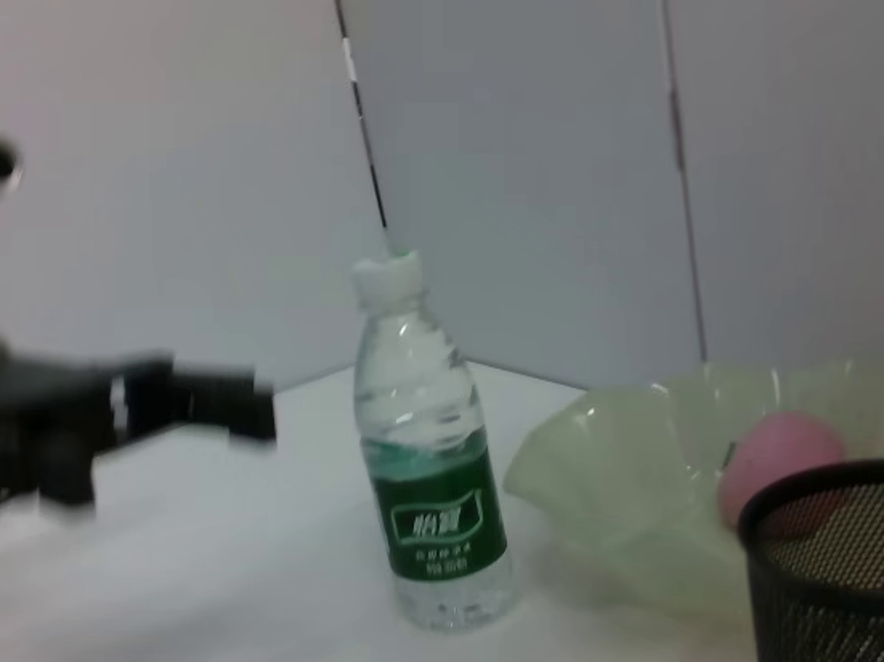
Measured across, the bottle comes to 57 millimetres.
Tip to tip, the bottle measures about 181 millimetres.
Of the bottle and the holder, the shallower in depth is the holder.
